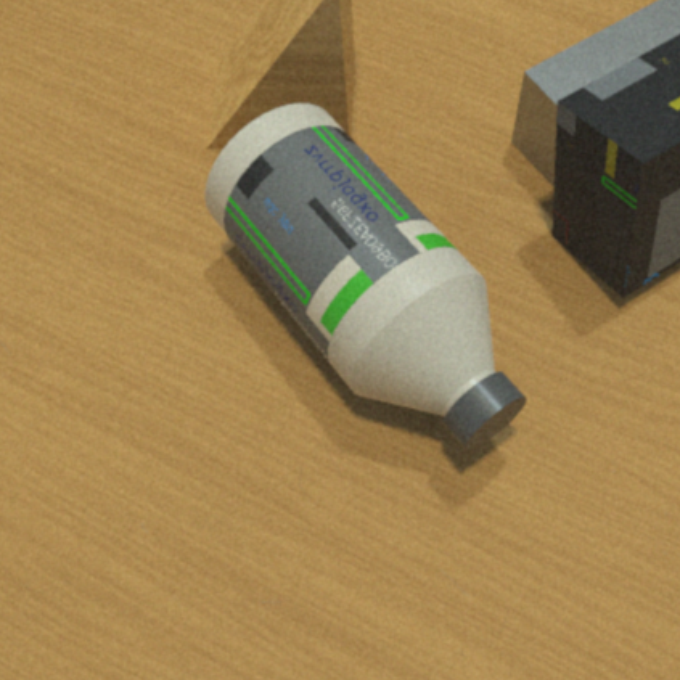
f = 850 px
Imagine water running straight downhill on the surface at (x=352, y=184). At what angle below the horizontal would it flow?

17 degrees

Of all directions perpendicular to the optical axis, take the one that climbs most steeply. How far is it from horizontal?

27 degrees

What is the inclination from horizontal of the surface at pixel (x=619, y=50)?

0 degrees

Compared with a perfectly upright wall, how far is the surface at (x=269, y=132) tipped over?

86 degrees

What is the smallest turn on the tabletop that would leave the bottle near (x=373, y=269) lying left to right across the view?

54 degrees

